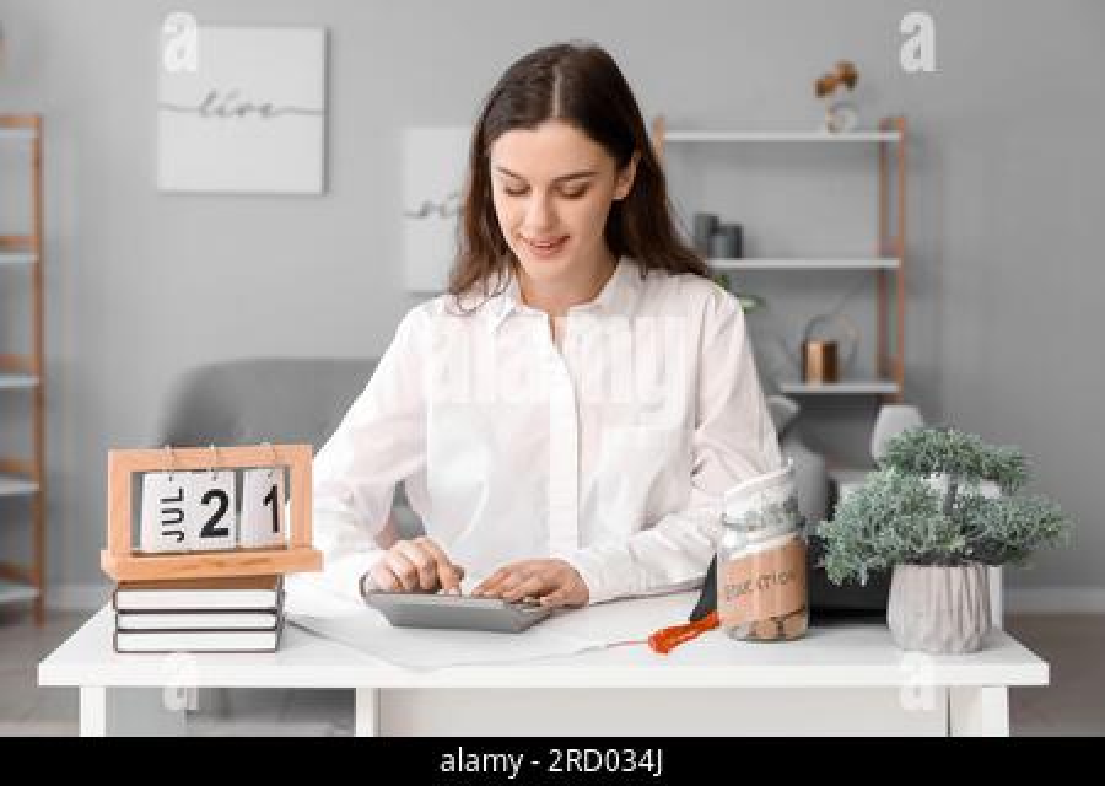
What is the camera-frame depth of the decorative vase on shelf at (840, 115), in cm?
503.1
